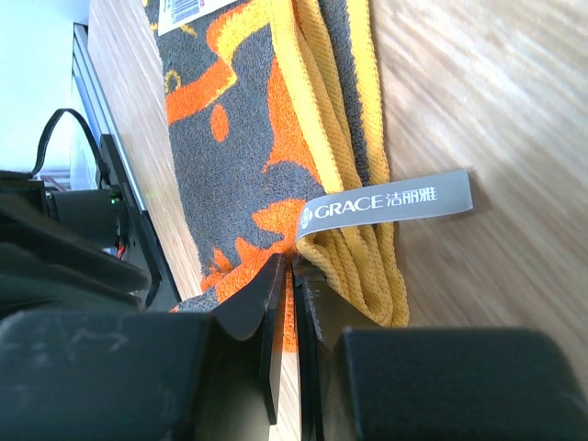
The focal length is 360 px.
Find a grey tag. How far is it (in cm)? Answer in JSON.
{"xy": [439, 195], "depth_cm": 10.2}
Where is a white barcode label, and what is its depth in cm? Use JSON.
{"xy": [176, 17], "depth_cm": 20.4}
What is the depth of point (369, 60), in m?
0.119
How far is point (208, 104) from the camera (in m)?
0.191
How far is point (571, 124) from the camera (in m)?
0.082
